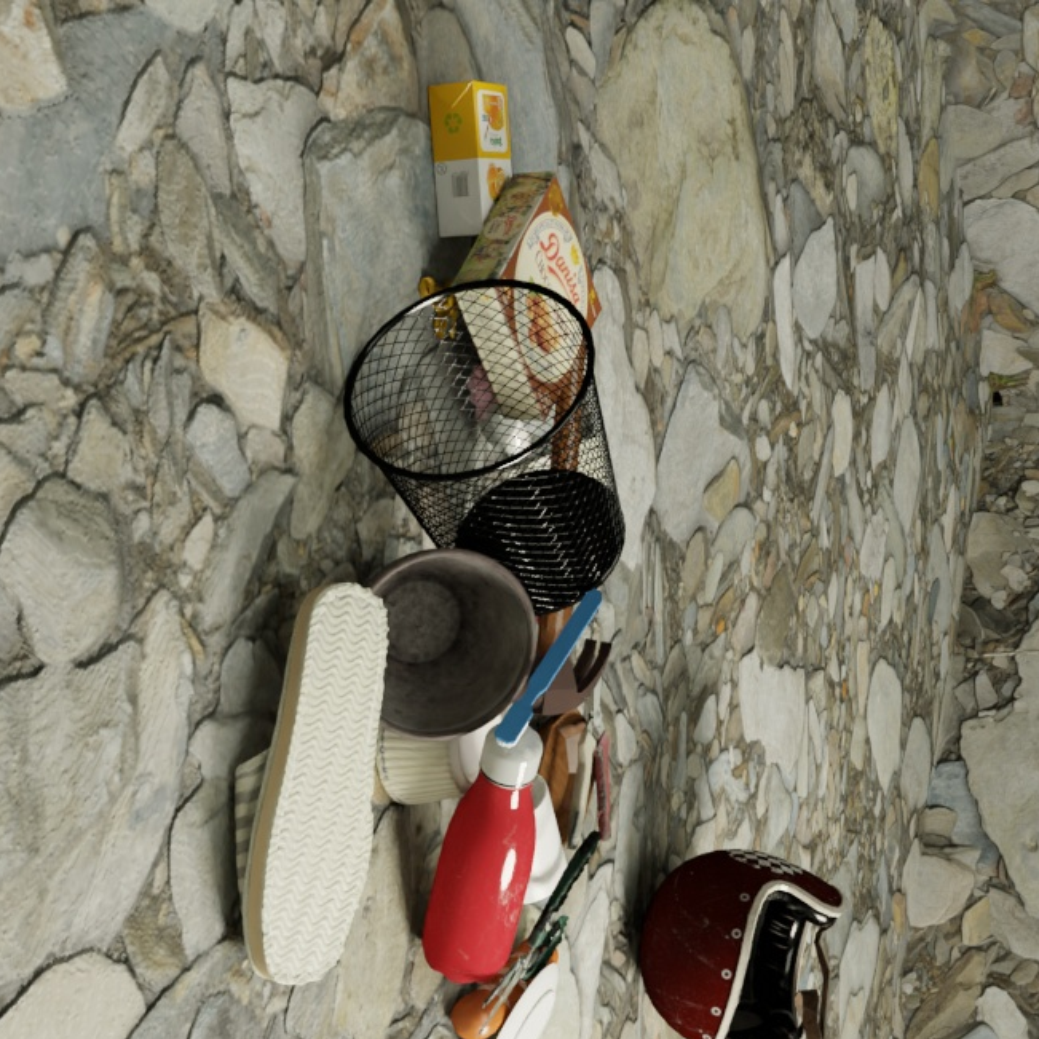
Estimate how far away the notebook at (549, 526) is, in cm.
138.9
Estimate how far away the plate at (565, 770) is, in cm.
138.5
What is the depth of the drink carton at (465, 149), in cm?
117.5
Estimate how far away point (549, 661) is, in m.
1.088
